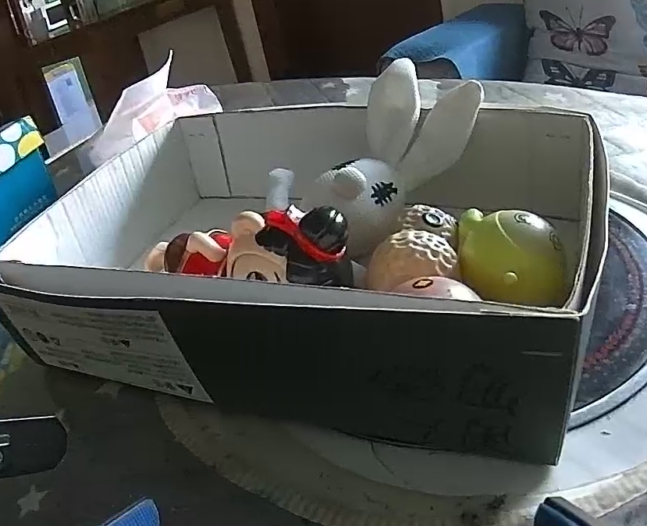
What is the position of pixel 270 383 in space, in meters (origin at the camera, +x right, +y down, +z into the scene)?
(-0.020, 0.045, 0.214)

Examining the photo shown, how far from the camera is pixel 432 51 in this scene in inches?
49.81

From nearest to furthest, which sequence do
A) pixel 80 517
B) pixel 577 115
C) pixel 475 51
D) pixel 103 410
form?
pixel 80 517, pixel 103 410, pixel 577 115, pixel 475 51

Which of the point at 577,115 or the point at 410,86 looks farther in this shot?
the point at 410,86

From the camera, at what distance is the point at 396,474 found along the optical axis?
20.1cm

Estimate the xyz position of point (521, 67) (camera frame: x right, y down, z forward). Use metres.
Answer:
(0.544, -0.569, 1.506)

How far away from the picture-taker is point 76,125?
140.94 inches

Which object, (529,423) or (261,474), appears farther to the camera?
(261,474)

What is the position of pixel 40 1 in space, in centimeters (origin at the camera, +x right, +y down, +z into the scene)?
(-204.2, -198.9, 357.8)

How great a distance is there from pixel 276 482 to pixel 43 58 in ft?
8.239

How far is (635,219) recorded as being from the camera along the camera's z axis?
1.036ft

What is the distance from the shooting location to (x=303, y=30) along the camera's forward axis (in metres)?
2.499

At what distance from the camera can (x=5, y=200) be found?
0.450m

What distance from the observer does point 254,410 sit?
23.3 centimetres

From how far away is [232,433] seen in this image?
0.232m

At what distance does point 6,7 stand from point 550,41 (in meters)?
3.764

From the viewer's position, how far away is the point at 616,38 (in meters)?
1.309

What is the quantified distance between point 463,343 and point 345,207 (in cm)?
13.5

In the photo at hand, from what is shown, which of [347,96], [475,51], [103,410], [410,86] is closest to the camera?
[103,410]

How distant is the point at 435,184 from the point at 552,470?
0.204 m

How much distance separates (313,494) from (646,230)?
24.5 cm

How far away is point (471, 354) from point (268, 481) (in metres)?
0.094

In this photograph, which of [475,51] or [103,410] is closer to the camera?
[103,410]
